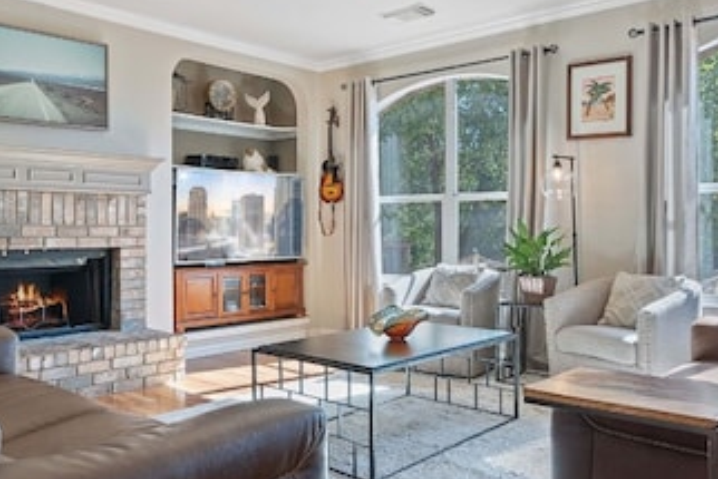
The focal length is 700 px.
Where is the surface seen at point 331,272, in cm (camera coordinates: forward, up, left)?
(668, -33, 27)

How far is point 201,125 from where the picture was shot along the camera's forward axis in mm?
6174

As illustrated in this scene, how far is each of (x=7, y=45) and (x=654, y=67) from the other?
4283mm

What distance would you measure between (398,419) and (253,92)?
405cm

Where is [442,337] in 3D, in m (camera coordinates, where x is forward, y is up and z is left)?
(3.73, -0.53, -0.45)

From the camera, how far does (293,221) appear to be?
21.7ft

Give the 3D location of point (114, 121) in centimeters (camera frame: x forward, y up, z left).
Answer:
(521, 88, 182)

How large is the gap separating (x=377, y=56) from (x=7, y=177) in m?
3.34

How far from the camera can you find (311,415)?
162 centimetres

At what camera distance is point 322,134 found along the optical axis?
6.77 meters

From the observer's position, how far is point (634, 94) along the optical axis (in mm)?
4883

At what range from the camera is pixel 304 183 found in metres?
6.67

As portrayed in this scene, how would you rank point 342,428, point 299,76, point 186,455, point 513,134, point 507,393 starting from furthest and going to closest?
point 299,76, point 513,134, point 507,393, point 342,428, point 186,455

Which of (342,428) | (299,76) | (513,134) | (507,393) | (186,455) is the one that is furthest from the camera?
(299,76)

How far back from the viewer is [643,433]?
185 centimetres

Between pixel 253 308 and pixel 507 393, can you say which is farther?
pixel 253 308

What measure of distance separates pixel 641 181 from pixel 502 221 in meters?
1.25

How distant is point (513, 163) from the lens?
5375 millimetres

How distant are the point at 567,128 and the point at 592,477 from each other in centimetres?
369

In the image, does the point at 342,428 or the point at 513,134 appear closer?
the point at 342,428

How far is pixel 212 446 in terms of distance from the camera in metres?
1.38

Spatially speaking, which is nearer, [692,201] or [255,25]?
[692,201]

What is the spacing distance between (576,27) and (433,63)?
1.29m
